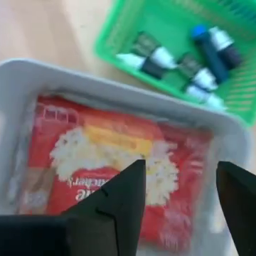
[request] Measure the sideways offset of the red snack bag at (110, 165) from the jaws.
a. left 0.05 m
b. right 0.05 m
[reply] a.
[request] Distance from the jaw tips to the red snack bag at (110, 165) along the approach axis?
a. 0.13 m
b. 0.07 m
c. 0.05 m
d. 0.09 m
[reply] d.
